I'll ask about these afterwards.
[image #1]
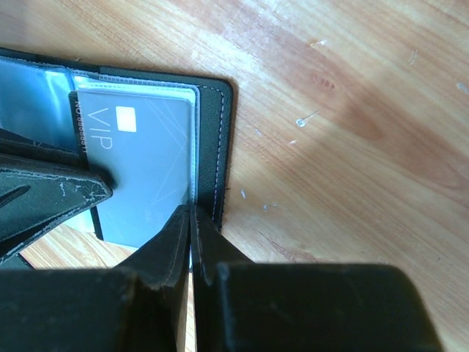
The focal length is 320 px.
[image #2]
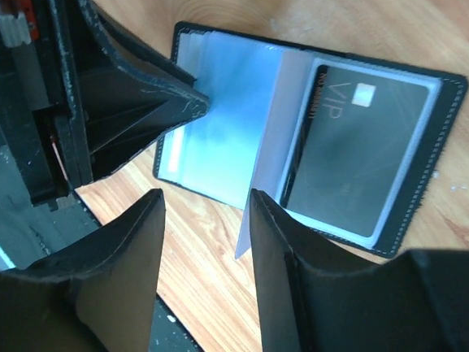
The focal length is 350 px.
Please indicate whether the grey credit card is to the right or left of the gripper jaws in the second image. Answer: right
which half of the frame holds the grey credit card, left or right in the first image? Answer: left
